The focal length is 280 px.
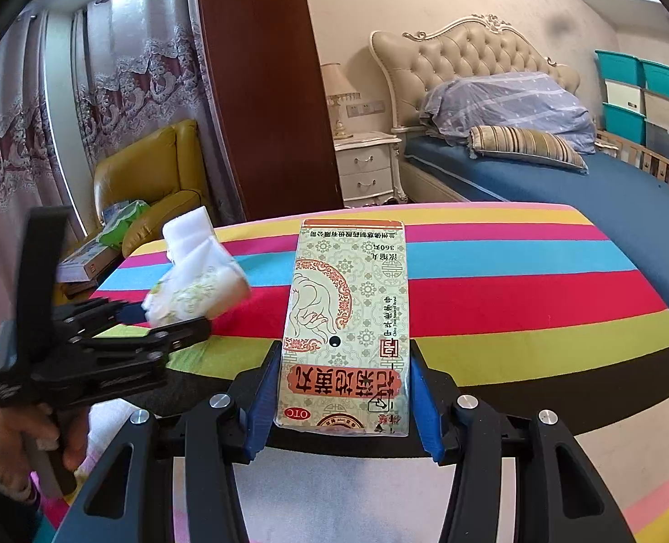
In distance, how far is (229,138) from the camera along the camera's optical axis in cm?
59.6

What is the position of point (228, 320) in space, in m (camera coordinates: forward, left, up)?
(0.233, 0.094, -0.043)

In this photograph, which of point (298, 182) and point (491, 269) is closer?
point (491, 269)

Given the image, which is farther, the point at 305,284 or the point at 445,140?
the point at 445,140

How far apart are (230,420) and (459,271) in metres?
0.220

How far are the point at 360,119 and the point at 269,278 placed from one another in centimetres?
170.4

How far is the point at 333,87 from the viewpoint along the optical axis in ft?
4.462

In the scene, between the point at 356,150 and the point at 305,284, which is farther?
the point at 356,150

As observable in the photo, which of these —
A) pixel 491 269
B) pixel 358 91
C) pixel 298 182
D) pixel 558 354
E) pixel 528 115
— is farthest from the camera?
pixel 358 91

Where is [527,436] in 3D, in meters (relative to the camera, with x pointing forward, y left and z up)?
(0.057, -0.056, -0.048)

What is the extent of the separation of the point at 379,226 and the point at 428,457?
11.8 centimetres

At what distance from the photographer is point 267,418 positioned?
8.1 centimetres

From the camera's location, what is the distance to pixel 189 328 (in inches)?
6.53

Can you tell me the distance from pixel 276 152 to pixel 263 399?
2.149ft

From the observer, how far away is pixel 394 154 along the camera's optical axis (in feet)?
4.772

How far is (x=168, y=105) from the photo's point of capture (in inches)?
51.12

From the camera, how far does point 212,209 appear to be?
161.3 centimetres

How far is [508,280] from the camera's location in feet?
0.686

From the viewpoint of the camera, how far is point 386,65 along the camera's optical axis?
136.3cm

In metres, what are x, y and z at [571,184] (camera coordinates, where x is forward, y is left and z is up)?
(0.678, -0.821, 0.314)

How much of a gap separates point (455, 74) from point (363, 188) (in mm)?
1067

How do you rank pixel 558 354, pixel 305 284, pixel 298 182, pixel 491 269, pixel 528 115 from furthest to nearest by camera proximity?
pixel 528 115 > pixel 298 182 > pixel 491 269 > pixel 558 354 > pixel 305 284

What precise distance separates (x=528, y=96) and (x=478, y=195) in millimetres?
869
